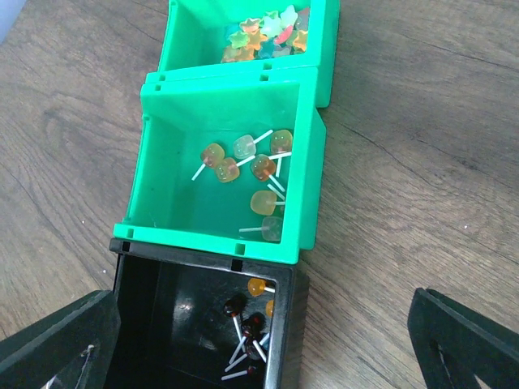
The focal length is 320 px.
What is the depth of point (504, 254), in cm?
20.2
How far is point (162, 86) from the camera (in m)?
0.242
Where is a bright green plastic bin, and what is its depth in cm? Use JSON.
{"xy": [177, 211], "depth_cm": 30.6}
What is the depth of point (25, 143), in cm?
43.8
